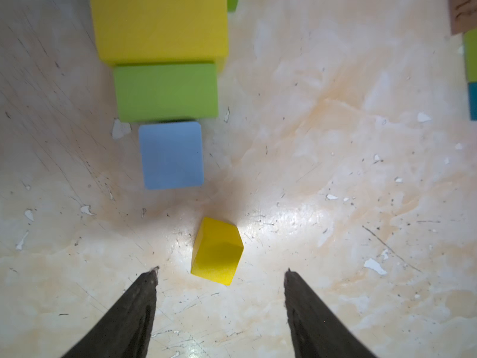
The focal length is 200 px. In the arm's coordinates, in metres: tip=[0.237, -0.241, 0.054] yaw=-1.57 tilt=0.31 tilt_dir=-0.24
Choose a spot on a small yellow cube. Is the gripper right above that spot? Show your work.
Small yellow cube: pixel (217, 251)
Spot straight below the gripper: (213, 260)
Gap right in the image ≈ 0.002 m
Gap up in the image ≈ 0.005 m
Image right, in the arm's axes = (cos(yaw), sin(yaw)) = (cos(-1.57), sin(-1.57)) = (0.001, -1.000)
Image up, in the arm's axes = (-sin(yaw), cos(yaw)) = (1.000, 0.001)
Move = gap right · image right + gap up · image up = 0.002 · (0.001, -1.000) + 0.005 · (1.000, 0.001) = (0.005, -0.002) m
Target = tip + move = (0.237, -0.241) + (0.005, -0.002) = (0.242, -0.243) m
Distance to move = √(0.005² + (-0.002)²) = 0.005 m
Lined up (within 0.02 m)? 0.005 < 0.02, so yes
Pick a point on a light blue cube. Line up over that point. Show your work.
Light blue cube: pixel (172, 155)
Spot straight below the gripper: (213, 260)
Gap right in the image ≈ -0.020 m
Gap up in the image ≈ 0.057 m
Image right, in the arm's axes = (cos(yaw), sin(yaw)) = (cos(-1.57), sin(-1.57)) = (0.001, -1.000)
Image up, in the arm's axes = (-sin(yaw), cos(yaw)) = (1.000, 0.001)
Move = gap right · image right + gap up · image up = -0.020 · (0.001, -1.000) + 0.057 · (1.000, 0.001) = (0.057, 0.020) m
Target = tip + move = (0.237, -0.241) + (0.057, 0.020) = (0.294, -0.221) m
Distance to move = √(0.057² + 0.020²) = 0.060 m
Lined up before the move (within 0.02 m)? 0.060 ≥ 0.02, so no
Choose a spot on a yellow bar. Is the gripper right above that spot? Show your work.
Yellow bar: pixel (159, 29)
Spot straight below the gripper: (213, 260)
Gap right in the image ≈ -0.024 m
Gap up in the image ≈ 0.109 m
Image right, in the arm's axes = (cos(yaw), sin(yaw)) = (cos(-1.57), sin(-1.57)) = (0.001, -1.000)
Image up, in the arm's axes = (-sin(yaw), cos(yaw)) = (1.000, 0.001)
Move = gap right · image right + gap up · image up = -0.024 · (0.001, -1.000) + 0.109 · (1.000, 0.001) = (0.109, 0.024) m
Target = tip + move = (0.237, -0.241) + (0.109, 0.024) = (0.346, -0.217) m
Distance to move = √(0.109² + 0.024²) = 0.112 m
Lined up (within 0.02 m)? 0.112 ≥ 0.02, so no
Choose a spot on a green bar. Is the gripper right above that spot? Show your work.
Green bar: pixel (166, 93)
Spot straight below the gripper: (213, 260)
Gap right in the image ≈ -0.022 m
Gap up in the image ≈ 0.085 m
Image right, in the arm's axes = (cos(yaw), sin(yaw)) = (cos(-1.57), sin(-1.57)) = (0.001, -1.000)
Image up, in the arm's axes = (-sin(yaw), cos(yaw)) = (1.000, 0.001)
Move = gap right · image right + gap up · image up = -0.022 · (0.001, -1.000) + 0.085 · (1.000, 0.001) = (0.085, 0.022) m
Target = tip + move = (0.237, -0.241) + (0.085, 0.022) = (0.322, -0.219) m
Distance to move = √(0.085² + 0.022²) = 0.088 m
Lined up (within 0.02 m)? 0.088 ≥ 0.02, so no
